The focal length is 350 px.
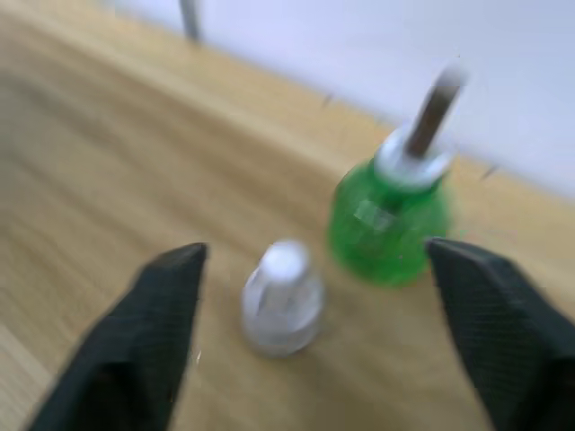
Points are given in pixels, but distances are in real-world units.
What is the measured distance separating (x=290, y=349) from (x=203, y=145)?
0.438 feet

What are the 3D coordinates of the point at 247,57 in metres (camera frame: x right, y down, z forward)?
(-0.032, -0.127, 0.281)

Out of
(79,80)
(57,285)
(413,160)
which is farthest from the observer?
(79,80)

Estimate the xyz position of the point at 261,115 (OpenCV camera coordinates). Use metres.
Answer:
(-0.017, -0.066, 0.235)

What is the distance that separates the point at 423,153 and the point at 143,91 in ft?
0.684

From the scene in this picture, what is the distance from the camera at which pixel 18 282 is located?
156 mm

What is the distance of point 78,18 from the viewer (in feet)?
0.996

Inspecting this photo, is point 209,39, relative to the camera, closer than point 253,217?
No

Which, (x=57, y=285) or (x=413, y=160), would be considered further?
(x=57, y=285)

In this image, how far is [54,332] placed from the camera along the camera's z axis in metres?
0.144

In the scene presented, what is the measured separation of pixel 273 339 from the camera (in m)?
0.130

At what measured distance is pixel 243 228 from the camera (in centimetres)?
17.6

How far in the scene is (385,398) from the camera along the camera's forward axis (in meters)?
0.126

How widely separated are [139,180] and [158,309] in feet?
0.463

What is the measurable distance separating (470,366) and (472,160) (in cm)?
17.1

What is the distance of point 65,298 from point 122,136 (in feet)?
0.346

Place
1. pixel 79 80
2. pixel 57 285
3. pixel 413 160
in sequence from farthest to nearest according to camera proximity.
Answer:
pixel 79 80 > pixel 57 285 > pixel 413 160

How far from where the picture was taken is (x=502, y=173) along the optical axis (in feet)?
0.696

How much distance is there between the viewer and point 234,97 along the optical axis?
0.245 meters

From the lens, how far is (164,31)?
0.962 feet

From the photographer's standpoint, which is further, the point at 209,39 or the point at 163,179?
the point at 209,39

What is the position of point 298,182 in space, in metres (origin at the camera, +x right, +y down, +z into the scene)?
(0.006, -0.018, 0.198)

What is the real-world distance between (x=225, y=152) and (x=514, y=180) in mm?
175
